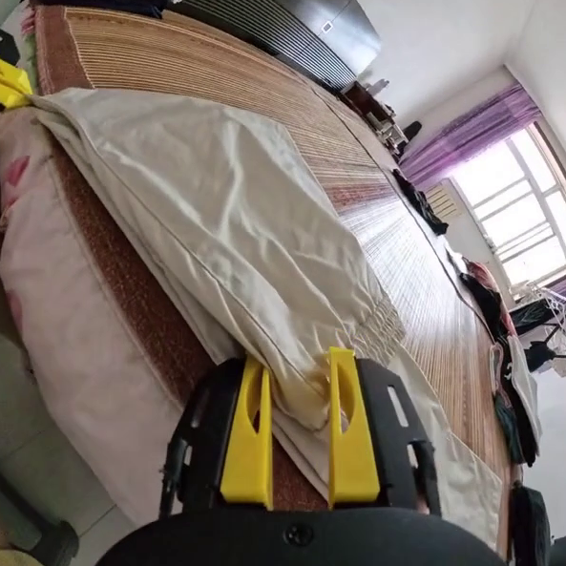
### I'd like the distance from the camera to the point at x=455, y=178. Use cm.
Approx. 607.6 cm.

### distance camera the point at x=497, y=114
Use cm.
Approx. 442.7 cm.

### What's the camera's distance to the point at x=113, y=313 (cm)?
Approx. 29.1 cm.

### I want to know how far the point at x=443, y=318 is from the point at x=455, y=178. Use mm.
Approx. 6863 mm.

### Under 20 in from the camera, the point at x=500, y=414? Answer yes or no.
No.

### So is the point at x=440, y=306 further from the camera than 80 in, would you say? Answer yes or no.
No.

